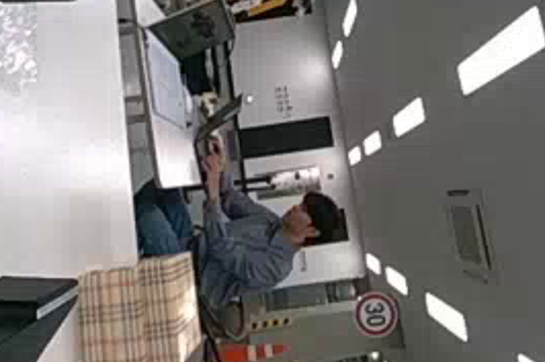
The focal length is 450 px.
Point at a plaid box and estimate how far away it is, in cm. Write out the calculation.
Location: (138, 301)
Opposite edges: (83, 327), (197, 315)
Apparent span = √((197 - 83)² + (327 - 315)²) = 115 px
True span ≈ 11.5 cm
Depth = focal length · true span / apparent span = 450 · 11.5 / 115 = 45.0 cm
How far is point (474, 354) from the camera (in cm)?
421.3
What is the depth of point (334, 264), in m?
7.604
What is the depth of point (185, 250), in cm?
194.2
